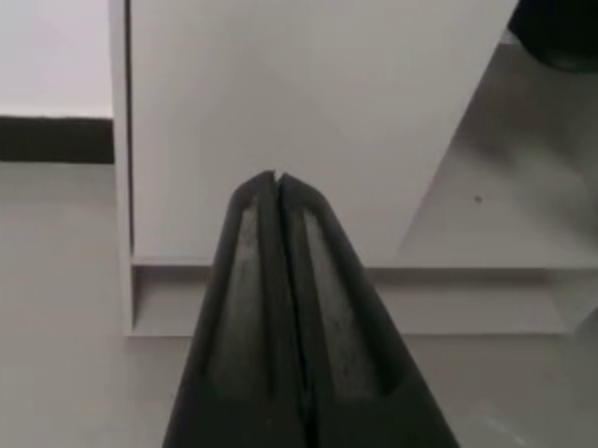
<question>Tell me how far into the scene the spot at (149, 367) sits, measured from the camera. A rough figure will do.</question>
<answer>Roughly 0.54 metres from the viewpoint.</answer>
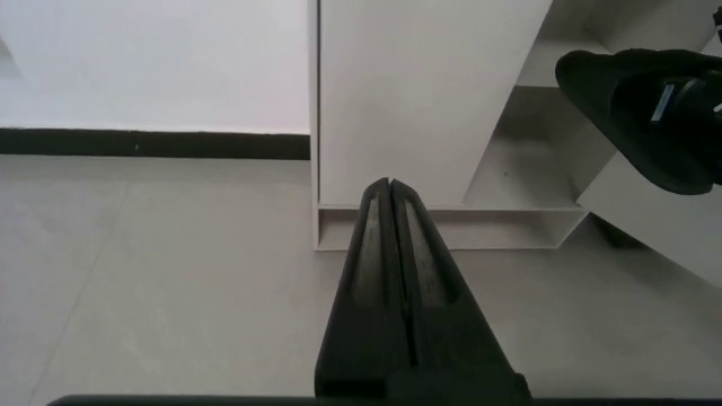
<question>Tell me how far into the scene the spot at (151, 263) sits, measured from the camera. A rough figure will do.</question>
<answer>Roughly 0.55 metres from the viewpoint.</answer>
